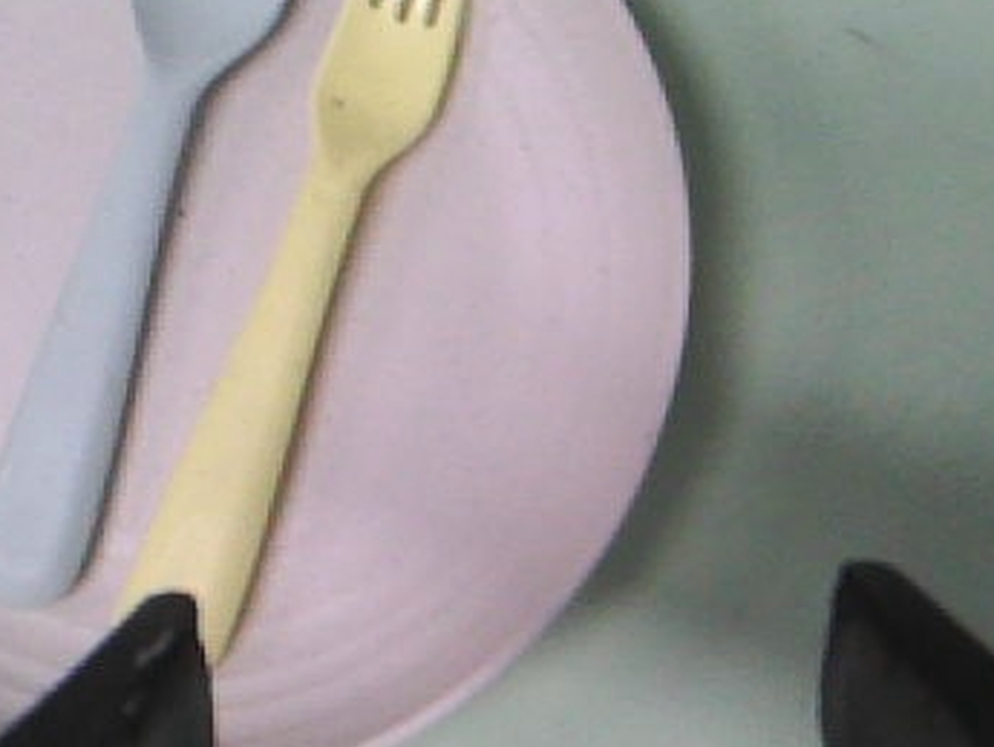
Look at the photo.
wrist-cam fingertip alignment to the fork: 1.1 inches left, 0.7 inches up.
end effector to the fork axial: 7.4 inches.
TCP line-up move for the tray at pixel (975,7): 3.6 inches right, 0.9 inches up.
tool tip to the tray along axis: 7.9 inches.
